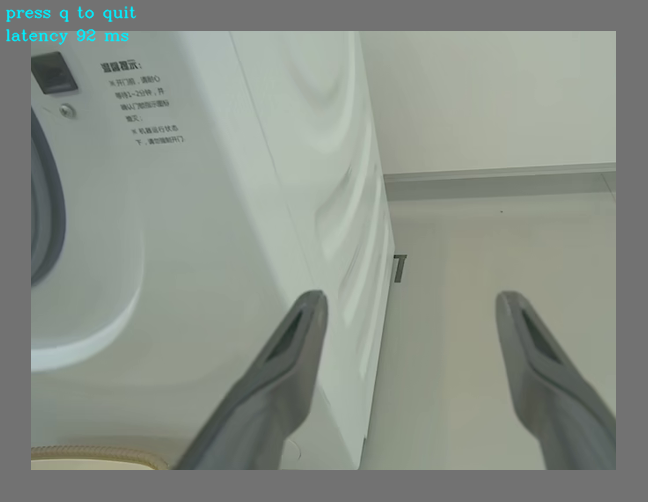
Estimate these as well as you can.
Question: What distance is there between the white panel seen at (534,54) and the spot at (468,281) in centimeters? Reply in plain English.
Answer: 42.1 cm or so.

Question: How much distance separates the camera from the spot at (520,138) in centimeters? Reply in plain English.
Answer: Somewhere near 83.4 cm.

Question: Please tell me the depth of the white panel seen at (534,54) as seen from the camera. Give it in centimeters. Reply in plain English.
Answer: Depth: 75.1 cm.

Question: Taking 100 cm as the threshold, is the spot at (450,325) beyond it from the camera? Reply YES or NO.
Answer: NO

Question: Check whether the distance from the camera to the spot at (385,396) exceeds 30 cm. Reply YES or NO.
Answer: YES

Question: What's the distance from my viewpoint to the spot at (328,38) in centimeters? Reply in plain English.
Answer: About 48.8 cm from the camera.

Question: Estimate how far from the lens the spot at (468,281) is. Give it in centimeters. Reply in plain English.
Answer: 74.4 cm or so.

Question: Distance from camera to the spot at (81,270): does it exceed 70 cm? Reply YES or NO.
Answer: NO

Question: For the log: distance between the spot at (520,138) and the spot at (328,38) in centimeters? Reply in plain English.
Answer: Roughly 51.5 cm.

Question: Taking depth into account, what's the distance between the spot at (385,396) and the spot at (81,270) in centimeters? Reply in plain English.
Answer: That's roughly 39.1 cm.

